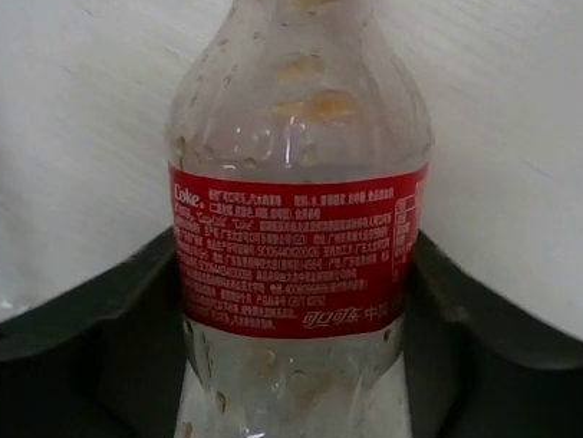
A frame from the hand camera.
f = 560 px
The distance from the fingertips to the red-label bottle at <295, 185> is 47 mm.
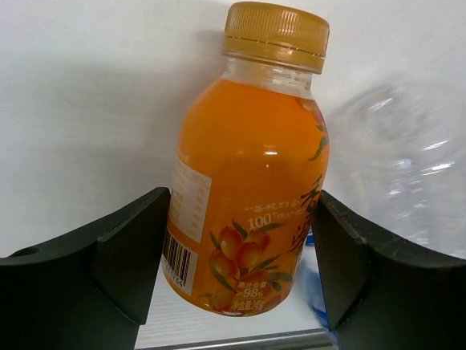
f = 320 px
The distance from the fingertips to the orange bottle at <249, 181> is 45 mm.
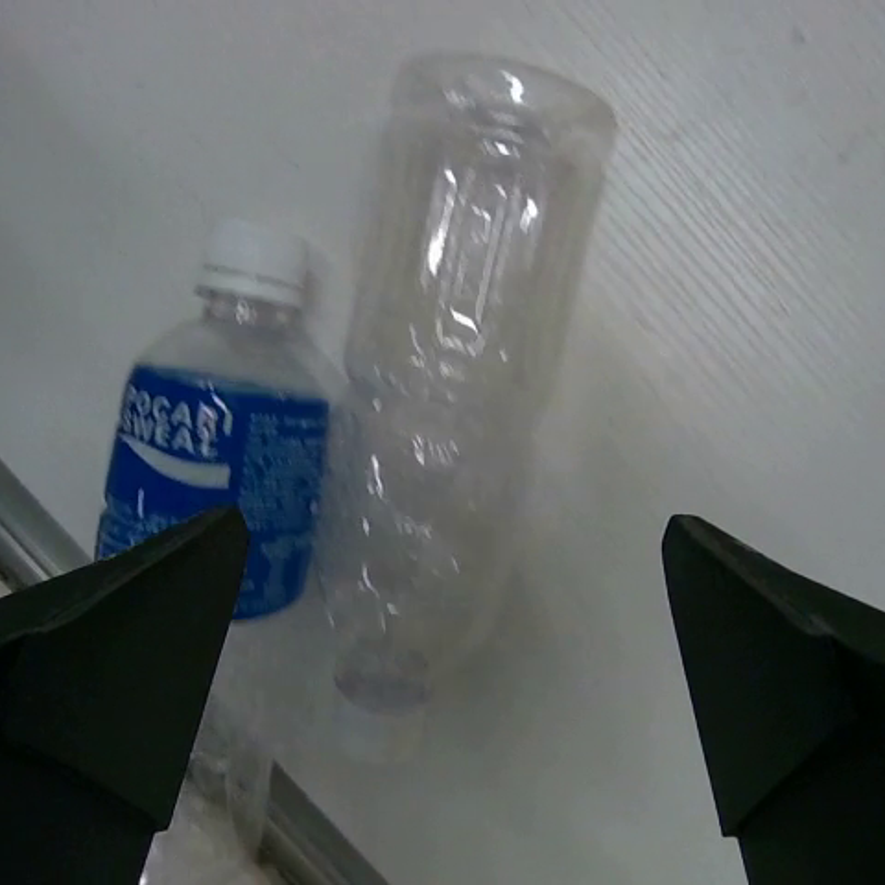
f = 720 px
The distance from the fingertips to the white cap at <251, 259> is 134 mm.
